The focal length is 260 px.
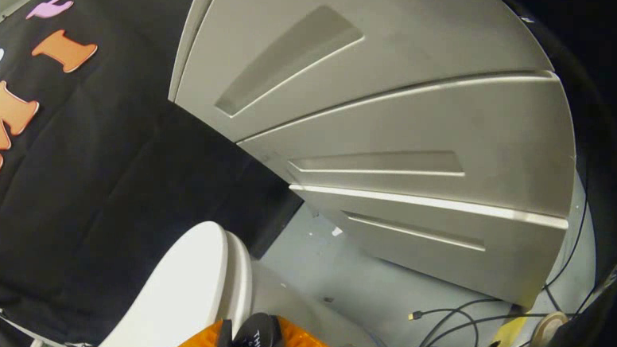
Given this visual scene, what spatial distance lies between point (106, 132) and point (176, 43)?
1.562 feet

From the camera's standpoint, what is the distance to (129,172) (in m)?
0.82

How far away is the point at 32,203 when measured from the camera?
0.58m

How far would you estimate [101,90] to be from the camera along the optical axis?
0.69 m

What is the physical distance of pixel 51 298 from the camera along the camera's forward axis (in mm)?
647

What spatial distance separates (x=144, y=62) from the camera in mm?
754

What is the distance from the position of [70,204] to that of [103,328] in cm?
85.4

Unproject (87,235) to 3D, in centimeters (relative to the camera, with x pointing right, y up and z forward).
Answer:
(-89.3, -24.7, 75.1)

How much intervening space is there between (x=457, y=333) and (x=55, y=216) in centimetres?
131.7

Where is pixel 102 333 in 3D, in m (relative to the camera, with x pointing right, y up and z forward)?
(-1.063, -0.937, 0.787)

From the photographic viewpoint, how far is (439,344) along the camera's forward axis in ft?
1.06

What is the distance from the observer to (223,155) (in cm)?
103.9

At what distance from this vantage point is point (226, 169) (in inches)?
41.84

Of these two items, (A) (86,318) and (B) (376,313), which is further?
(A) (86,318)

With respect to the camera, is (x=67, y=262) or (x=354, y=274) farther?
(x=67, y=262)

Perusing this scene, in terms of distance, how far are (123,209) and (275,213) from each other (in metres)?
0.71

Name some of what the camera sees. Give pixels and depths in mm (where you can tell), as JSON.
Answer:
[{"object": "pale floor", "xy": [370, 284], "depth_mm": 540}, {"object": "tape roll", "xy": [546, 323]}, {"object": "white toilet lid", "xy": [180, 300]}]

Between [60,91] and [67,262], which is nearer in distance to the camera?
[60,91]
